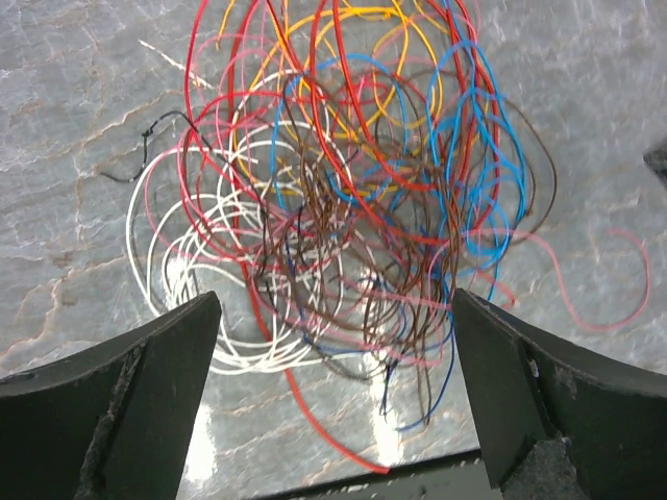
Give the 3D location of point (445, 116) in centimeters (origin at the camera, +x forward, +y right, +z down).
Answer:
(32.3, 8.4, -10.7)

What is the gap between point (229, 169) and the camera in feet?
0.944

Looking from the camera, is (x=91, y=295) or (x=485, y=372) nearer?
(x=485, y=372)

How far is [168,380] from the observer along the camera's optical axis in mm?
106

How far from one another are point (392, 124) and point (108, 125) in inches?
7.98

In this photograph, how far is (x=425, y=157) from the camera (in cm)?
31.7

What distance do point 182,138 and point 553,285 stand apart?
31.2 centimetres

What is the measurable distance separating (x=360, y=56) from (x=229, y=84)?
3.98 inches

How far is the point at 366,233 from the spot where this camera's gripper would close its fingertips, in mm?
160

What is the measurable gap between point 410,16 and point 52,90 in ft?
0.870

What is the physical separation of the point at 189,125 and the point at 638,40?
0.390m

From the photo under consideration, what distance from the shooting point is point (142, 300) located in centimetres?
27.9

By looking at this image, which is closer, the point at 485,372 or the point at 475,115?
the point at 485,372

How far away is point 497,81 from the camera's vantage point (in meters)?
0.332

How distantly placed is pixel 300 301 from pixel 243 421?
95 mm

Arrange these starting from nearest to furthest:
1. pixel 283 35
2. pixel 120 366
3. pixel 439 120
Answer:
pixel 120 366 < pixel 283 35 < pixel 439 120

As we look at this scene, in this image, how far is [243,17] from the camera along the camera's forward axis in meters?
0.296

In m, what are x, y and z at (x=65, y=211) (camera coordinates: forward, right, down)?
(0.272, -0.185, -0.027)

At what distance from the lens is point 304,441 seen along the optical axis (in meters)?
0.297

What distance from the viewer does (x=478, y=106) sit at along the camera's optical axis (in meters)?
0.328

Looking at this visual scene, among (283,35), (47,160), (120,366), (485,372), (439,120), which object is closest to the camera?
(120,366)

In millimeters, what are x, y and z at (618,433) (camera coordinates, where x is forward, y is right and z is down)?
(62, 43, 28)

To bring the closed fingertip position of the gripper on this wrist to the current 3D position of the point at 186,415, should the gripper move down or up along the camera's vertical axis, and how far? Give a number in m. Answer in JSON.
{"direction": "down", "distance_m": 0.029}

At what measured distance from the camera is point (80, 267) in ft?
0.895

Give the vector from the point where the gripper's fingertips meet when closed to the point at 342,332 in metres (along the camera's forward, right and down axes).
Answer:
(0.152, 0.004, 0.041)

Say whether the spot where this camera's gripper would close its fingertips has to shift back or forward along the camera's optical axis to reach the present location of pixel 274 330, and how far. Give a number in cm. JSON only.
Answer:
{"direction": "forward", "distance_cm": 13.9}
